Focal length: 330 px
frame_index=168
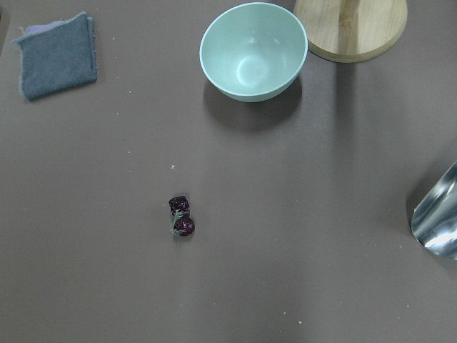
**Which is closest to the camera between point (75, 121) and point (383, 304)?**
That's point (383, 304).

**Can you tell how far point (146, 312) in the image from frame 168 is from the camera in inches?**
15.9 in.

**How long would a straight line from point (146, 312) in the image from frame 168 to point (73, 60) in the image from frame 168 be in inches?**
They're about 15.2 in apart.

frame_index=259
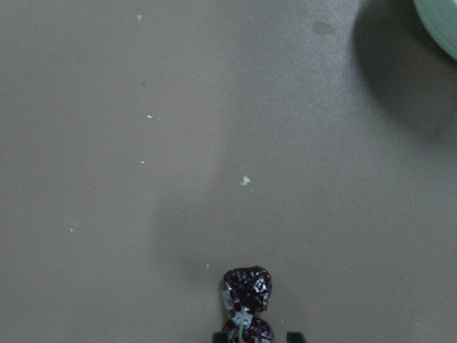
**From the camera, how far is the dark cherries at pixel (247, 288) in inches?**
Roughly 6.5 in from the viewpoint.

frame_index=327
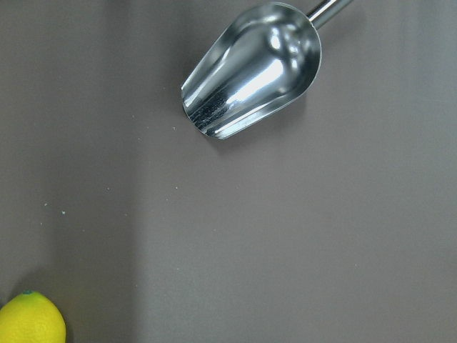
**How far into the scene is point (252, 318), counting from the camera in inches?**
The depth is 14.1 in.

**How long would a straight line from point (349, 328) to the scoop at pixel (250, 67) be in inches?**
approx 11.9 in

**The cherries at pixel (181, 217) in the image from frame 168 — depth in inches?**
Somewhere near 16.1 in.

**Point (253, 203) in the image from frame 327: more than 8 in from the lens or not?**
Yes.

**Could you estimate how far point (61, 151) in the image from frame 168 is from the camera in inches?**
Approximately 19.0 in.

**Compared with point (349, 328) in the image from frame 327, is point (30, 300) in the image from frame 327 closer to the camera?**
Yes.

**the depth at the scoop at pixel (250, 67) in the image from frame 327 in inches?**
Around 12.8 in.

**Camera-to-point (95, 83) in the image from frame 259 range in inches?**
About 8.0 in.

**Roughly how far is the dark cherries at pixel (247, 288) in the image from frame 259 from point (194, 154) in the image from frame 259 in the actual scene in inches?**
~3.1 in

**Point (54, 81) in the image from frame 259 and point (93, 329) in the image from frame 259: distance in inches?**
They're about 5.9 in apart.

